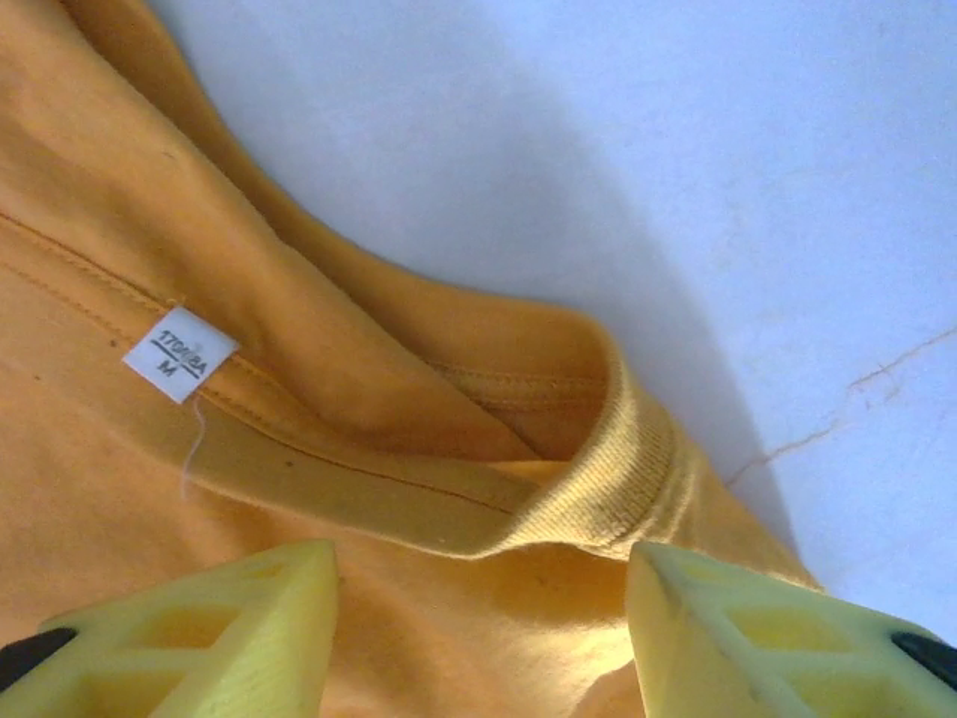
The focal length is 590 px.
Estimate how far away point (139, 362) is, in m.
0.13
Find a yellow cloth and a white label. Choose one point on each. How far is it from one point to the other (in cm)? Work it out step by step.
Yellow cloth: pixel (473, 442), depth: about 12.9 cm
White label: pixel (181, 350), depth: about 12.5 cm
Gap across the image: about 6.6 cm
Depth gap = 12.9 - 12.5 = 0.4 cm
Total distance = sqrt(gap across the image^2 + depth gap^2) = sqrt(6.6^2 + 0.4^2) = 6.6 cm
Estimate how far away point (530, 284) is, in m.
0.13
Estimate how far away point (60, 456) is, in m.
0.14
